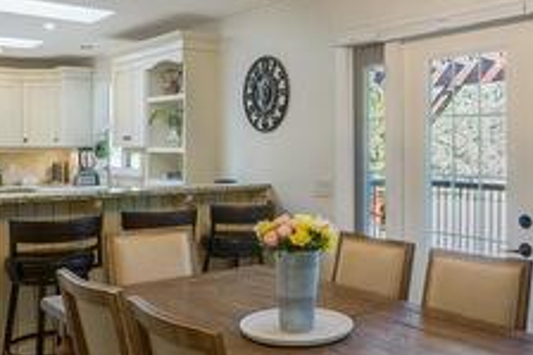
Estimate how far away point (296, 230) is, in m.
1.94
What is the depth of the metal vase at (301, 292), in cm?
196.3
